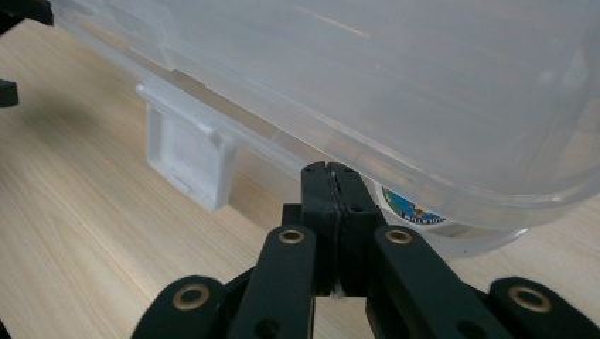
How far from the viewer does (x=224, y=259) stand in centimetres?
22.0

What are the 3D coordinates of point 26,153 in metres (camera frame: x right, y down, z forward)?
(-0.264, -0.015, 0.295)

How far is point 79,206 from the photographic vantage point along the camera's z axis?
258 mm

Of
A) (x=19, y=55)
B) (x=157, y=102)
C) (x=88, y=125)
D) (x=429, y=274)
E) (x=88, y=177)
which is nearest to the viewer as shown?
(x=429, y=274)

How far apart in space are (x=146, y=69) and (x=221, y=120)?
0.068 metres

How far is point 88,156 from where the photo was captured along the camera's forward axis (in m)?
0.283

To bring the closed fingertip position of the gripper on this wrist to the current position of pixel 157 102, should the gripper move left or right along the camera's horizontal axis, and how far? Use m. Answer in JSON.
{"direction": "left", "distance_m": 0.084}

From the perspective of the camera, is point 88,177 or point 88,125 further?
point 88,125

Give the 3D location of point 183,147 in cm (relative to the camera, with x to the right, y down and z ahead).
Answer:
(-7.0, -1.3, 18.6)

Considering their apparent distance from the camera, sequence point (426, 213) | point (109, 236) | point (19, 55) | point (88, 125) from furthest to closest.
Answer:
1. point (19, 55)
2. point (88, 125)
3. point (109, 236)
4. point (426, 213)

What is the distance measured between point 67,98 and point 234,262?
267 millimetres

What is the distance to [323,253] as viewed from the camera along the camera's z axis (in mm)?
83

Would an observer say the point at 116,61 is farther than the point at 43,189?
No

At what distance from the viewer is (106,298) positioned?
0.720 feet

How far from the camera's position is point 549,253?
0.191 metres

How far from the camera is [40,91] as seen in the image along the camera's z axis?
0.336 m

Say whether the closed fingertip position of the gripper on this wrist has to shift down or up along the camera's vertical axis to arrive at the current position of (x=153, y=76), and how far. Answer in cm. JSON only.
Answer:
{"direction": "up", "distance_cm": 5.8}

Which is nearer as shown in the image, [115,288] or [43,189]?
[115,288]

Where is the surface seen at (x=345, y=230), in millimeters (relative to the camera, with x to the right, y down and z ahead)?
(12, 16, 80)

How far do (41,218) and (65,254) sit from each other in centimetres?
4.7

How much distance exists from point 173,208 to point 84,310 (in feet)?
0.300

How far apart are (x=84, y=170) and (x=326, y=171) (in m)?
0.257

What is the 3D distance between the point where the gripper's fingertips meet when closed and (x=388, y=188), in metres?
0.054

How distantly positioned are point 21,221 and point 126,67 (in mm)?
184

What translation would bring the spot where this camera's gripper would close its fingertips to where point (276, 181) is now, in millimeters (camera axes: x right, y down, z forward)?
(-27, 3, 130)

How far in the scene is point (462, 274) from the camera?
0.635ft

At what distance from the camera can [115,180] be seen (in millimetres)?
266
